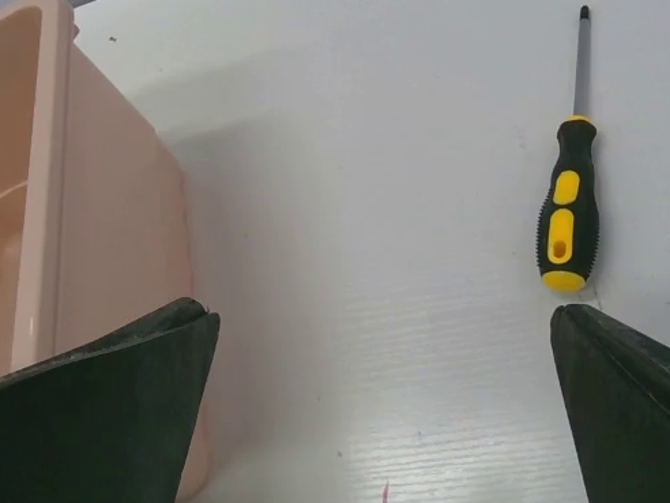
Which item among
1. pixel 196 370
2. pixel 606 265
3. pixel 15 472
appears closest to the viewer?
pixel 15 472

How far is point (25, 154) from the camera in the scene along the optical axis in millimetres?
422

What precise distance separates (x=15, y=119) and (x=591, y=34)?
0.37m

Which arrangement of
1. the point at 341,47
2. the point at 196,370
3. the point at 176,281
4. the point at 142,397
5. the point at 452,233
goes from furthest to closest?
the point at 341,47 > the point at 176,281 > the point at 452,233 > the point at 196,370 > the point at 142,397

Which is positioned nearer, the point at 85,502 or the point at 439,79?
the point at 85,502

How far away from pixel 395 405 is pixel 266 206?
158mm

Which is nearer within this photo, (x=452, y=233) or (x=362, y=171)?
(x=452, y=233)

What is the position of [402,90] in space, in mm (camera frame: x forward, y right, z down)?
(383, 45, -106)

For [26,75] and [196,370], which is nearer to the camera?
[196,370]

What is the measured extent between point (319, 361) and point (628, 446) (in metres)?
0.23

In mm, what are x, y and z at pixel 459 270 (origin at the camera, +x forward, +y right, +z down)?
(311, 67, 10)

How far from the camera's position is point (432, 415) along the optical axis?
0.934ft

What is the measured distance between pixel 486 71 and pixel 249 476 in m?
0.27

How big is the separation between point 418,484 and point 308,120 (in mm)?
245

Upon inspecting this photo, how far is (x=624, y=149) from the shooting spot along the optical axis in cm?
30.2

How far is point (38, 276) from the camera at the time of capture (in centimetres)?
23.2

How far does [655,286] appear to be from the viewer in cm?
26.5

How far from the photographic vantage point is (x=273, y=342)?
1.112 feet

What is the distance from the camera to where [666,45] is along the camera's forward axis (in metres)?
0.32

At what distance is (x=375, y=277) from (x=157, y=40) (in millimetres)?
323

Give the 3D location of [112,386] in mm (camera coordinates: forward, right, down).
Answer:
(101, -37, 22)

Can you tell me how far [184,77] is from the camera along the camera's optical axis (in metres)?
0.48

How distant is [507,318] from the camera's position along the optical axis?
28.9 centimetres
